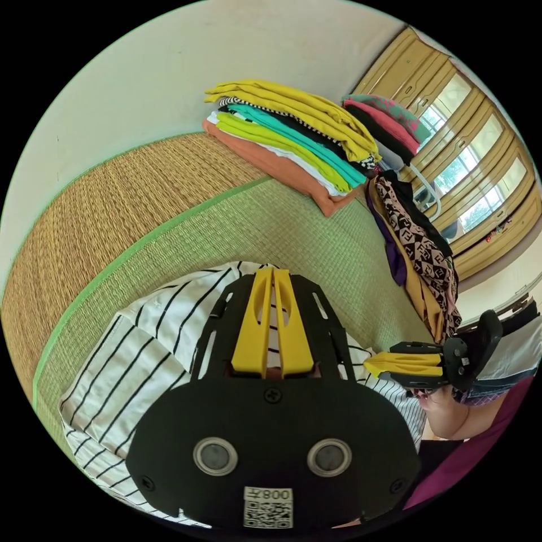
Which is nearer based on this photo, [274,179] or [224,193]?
[224,193]

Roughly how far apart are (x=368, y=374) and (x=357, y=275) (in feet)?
0.600

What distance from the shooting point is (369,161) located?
20.0cm

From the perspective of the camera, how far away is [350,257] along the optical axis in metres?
0.305

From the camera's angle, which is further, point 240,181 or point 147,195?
point 240,181

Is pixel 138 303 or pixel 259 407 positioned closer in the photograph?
pixel 259 407

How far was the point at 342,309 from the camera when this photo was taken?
0.240m

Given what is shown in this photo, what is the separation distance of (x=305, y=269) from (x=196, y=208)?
197 mm

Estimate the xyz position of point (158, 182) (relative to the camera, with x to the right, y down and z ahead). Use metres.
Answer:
(-0.203, -0.165, 0.210)

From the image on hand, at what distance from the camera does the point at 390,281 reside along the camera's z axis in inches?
13.28

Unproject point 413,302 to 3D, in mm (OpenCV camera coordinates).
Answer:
(402, 78, 342)

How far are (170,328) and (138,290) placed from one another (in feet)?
0.206

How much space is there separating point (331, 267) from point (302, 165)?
0.212m

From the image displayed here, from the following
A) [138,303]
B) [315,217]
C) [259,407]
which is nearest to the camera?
[259,407]

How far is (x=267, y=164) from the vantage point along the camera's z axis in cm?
31.2

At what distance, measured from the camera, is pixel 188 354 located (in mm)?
134

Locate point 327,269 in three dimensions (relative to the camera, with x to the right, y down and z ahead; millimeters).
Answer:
(93, -11, 263)

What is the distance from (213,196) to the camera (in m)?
0.241

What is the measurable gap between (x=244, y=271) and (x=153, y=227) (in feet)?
0.480

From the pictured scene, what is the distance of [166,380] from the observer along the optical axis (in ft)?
0.384

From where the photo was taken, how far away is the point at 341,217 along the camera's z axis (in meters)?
0.364

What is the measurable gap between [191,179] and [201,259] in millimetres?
175

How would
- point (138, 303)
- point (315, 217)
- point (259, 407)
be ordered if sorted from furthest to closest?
point (315, 217), point (138, 303), point (259, 407)
